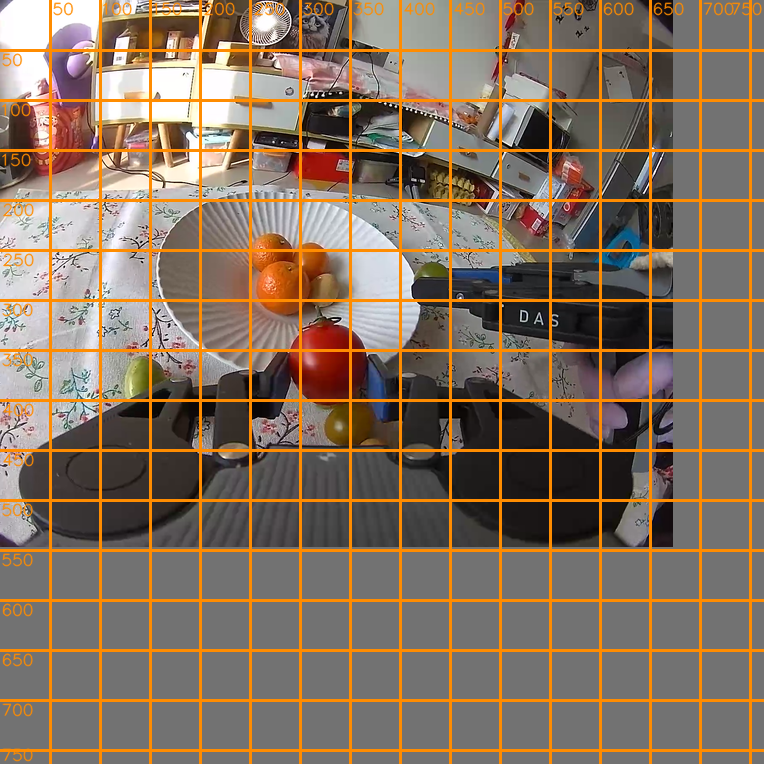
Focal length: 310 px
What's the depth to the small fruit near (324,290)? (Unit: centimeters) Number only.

24.8

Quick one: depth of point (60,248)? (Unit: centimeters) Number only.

22.2

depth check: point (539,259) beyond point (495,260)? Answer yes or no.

yes

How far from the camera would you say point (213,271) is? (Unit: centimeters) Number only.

23.7

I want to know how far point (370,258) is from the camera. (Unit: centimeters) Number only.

28.9

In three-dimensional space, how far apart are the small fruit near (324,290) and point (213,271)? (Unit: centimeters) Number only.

9.0

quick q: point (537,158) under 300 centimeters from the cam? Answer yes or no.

yes

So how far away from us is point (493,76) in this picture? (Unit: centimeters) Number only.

119.0

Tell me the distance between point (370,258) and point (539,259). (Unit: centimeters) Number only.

152.1

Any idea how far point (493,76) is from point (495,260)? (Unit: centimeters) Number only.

145.3

